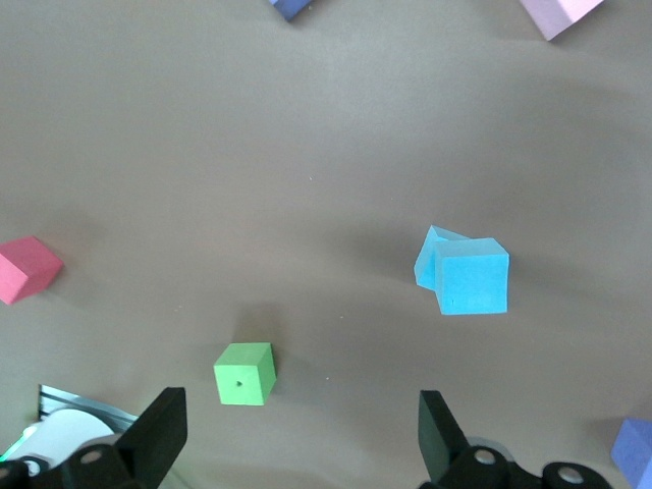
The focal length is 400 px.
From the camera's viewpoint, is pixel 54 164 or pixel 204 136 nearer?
pixel 204 136

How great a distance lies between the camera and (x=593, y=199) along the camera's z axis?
0.449 metres

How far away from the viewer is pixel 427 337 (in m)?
0.525

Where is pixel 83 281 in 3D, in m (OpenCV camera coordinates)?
(-0.359, 0.048, 0.571)

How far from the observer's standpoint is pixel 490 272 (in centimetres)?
36.9

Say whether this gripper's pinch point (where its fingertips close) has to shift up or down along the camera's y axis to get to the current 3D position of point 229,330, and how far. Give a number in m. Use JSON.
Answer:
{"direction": "down", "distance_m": 0.054}

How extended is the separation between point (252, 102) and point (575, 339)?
499 millimetres

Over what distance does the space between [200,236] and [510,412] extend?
48.6 cm

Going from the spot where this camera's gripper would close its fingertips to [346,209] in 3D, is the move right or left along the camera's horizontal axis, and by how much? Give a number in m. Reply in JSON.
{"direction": "right", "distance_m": 0.032}

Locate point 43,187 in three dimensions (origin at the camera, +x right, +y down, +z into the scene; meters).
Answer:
(-0.394, -0.084, 0.539)

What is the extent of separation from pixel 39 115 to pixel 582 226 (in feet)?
2.274

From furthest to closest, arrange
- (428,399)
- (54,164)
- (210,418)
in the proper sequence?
(210,418), (54,164), (428,399)

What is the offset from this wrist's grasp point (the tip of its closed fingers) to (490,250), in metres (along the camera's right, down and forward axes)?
(0.166, -0.061, 0.217)

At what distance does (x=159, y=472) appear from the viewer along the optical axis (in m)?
0.125

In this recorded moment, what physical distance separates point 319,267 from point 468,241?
0.193 metres

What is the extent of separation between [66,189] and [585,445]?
79.1 centimetres

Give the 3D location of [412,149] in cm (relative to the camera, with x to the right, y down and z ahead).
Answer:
(9.7, -11.7, 46.2)

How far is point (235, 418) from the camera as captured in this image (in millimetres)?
604

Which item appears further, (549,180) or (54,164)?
(54,164)

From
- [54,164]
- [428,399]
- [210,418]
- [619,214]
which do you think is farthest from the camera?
[210,418]

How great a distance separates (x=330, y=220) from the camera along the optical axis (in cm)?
49.8

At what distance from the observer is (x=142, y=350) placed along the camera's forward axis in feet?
1.940

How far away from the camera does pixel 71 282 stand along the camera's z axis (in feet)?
1.884

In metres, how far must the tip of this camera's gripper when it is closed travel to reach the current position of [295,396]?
0.444

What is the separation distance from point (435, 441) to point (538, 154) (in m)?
0.415

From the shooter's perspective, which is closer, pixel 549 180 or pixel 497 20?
pixel 497 20

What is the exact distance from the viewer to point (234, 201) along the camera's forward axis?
19.97 inches
